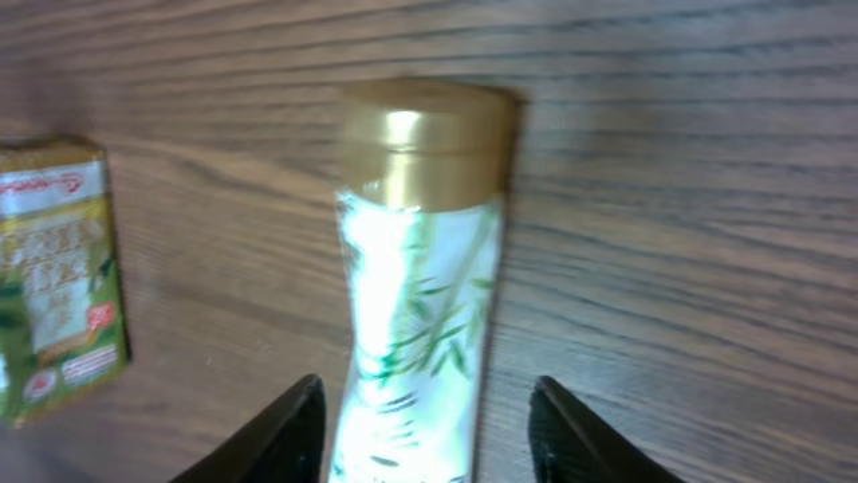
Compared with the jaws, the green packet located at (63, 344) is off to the left.
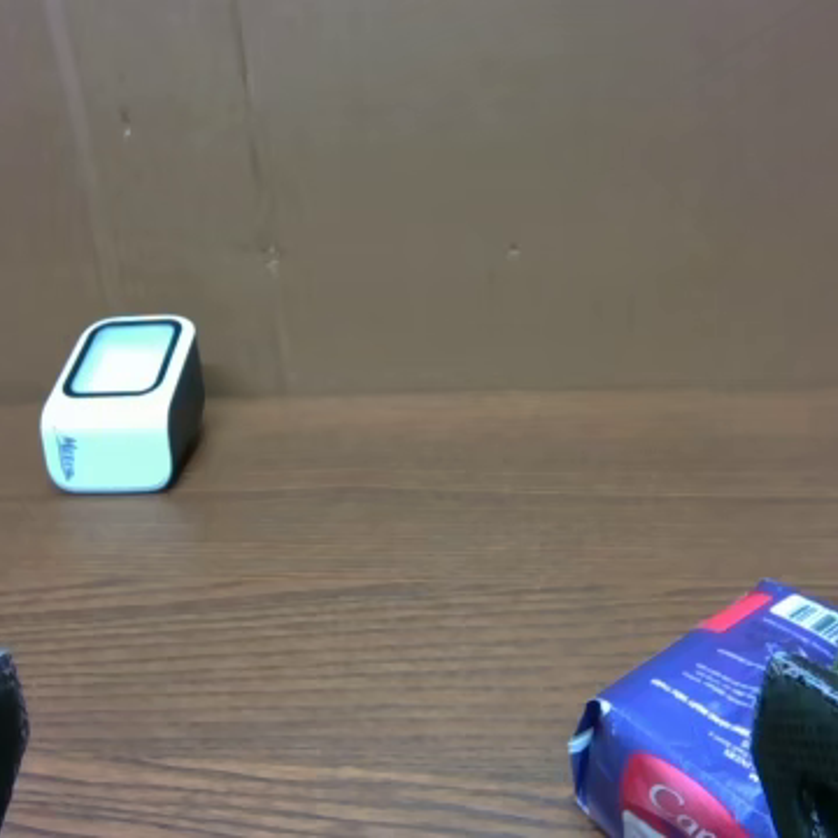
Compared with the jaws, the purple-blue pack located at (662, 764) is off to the right.
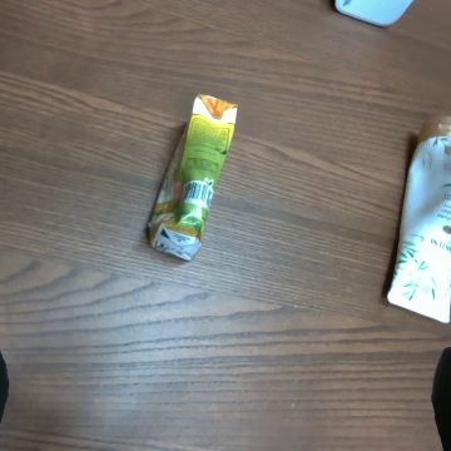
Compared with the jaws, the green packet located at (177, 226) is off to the left.
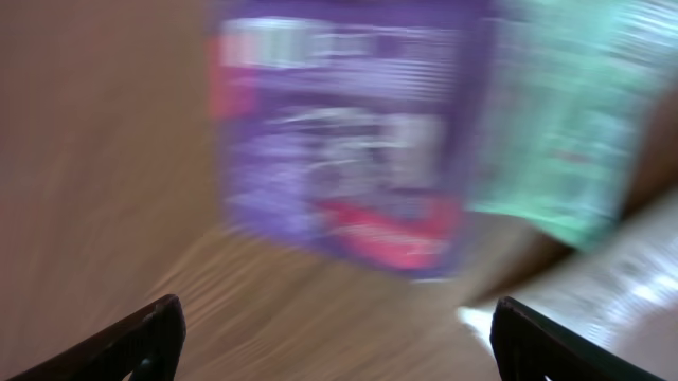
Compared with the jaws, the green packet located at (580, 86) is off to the right.
